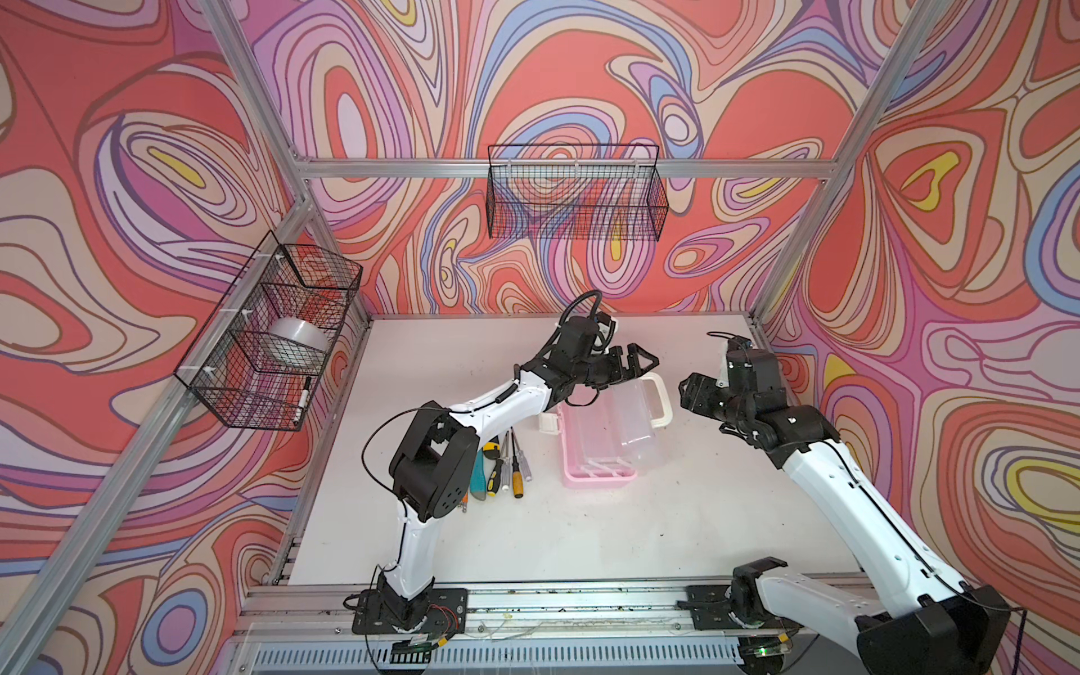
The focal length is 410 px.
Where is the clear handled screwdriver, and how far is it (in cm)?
(522, 463), 94.1 cm
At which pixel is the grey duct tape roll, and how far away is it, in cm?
(297, 330), 75.5 cm
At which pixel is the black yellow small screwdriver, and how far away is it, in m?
(492, 481), 0.886 m
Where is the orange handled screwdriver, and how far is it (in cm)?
(518, 480), 89.5 cm
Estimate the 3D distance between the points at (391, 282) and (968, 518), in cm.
131.1
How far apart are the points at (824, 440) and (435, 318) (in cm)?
104.9
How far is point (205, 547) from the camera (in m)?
0.68
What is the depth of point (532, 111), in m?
0.87
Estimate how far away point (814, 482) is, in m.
0.49
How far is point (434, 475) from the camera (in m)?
0.51
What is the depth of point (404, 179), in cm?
96.8
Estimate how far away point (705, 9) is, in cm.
74.7
